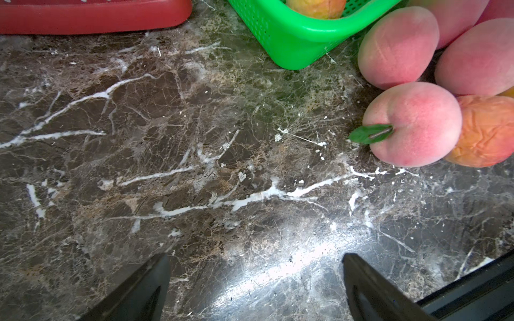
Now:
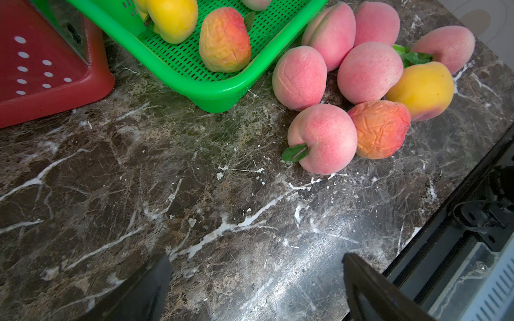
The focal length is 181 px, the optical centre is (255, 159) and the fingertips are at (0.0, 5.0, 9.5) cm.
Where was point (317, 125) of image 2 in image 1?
[419, 103]
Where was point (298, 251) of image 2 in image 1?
[345, 240]
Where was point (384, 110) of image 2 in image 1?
[506, 108]
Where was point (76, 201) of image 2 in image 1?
[137, 124]
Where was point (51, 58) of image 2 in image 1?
out of view
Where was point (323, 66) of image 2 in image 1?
[437, 37]
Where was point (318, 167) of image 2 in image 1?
[400, 154]
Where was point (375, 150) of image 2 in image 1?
[474, 154]
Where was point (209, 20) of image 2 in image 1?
out of view
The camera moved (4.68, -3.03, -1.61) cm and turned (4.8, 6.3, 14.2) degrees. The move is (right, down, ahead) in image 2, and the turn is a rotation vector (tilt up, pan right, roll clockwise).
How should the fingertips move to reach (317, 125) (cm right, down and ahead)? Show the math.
Match in image 1: (419, 103)
Lens distortion: small
Without the rotation = (419, 103) rotated by (-4.8, -6.3, -14.2) degrees = (368, 91)
Parallax in x = 368 - 317 = 51 px
Pixels from centre = 368 - 255 = 113 px
Depth = (focal length * move right - pixels from centre * move ahead) / parallax = (181 * 4.68 - 113 * (-1.61)) / 51 = (847.08 - (-181.93)) / 51 = 1029.01 / 51 = 20.2 cm
Right of the camera ~ 7.0 cm
Down from the camera ~ -3.5 cm
Offset = (right, down, depth) - fingertips = (7.0, -3.5, 20.2) - (0.0, 5.0, 9.5) = (7.0, -8.5, 10.7) cm
Would the fingertips close on that exact spot? no
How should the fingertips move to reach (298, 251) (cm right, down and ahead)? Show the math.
Match in image 1: (345, 240)
Lens distortion: small
Without the rotation = (345, 240) rotated by (-4.8, -6.3, -14.2) degrees = (342, 232)
Parallax in x = 342 - 298 = 44 px
Pixels from centre = 342 - 255 = 87 px
Depth = (focal length * move right - pixels from centre * move ahead) / parallax = (181 * 4.68 - 87 * (-1.61)) / 44 = (847.08 - (-140.07)) / 44 = 987.15 / 44 = 22.4 cm
Right of the camera ~ 5.4 cm
Down from the camera ~ 10.8 cm
Offset = (right, down, depth) - fingertips = (5.4, 10.8, 22.4) - (0.0, 5.0, 9.5) = (5.4, 5.8, 12.9) cm
Would the fingertips close on that exact spot? no
